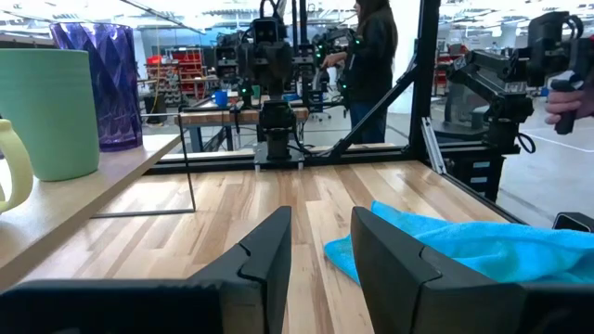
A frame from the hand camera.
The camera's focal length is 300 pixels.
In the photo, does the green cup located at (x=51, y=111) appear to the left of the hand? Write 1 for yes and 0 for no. 1
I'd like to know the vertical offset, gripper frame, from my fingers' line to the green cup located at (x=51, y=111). up 1.1 centimetres
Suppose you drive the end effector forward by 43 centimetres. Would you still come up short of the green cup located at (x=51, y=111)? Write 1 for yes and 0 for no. 0
